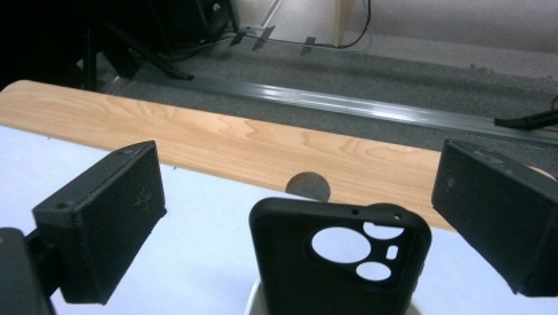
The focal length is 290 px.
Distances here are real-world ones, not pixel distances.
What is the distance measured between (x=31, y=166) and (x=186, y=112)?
0.671 ft

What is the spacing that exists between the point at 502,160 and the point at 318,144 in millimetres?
281

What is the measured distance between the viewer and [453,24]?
57.06 inches

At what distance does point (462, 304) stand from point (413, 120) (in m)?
1.026

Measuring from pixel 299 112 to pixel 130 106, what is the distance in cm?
87.4

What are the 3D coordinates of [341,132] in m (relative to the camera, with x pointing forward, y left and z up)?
(1.166, -0.248, 0.099)

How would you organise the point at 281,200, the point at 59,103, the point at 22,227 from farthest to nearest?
the point at 59,103, the point at 22,227, the point at 281,200

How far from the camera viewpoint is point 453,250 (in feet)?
0.845

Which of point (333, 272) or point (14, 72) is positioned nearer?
point (333, 272)

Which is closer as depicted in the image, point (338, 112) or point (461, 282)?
point (461, 282)

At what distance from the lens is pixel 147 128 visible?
407mm

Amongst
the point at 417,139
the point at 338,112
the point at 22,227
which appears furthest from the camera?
the point at 338,112

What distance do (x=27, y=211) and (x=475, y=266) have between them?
46.7 cm

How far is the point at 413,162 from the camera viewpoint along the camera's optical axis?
331mm

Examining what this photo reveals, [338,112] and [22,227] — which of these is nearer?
[22,227]

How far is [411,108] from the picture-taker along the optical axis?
118.5 cm

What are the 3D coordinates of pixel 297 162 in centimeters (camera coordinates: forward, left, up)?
(34.9, -2.2, -0.6)

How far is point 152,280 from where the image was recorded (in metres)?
0.270

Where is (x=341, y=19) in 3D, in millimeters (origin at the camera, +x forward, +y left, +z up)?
(1414, -303, 676)

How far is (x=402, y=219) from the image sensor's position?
11.8cm

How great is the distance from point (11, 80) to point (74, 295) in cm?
150.8

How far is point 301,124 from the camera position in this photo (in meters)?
1.208

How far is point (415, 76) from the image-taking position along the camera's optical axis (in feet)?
4.265
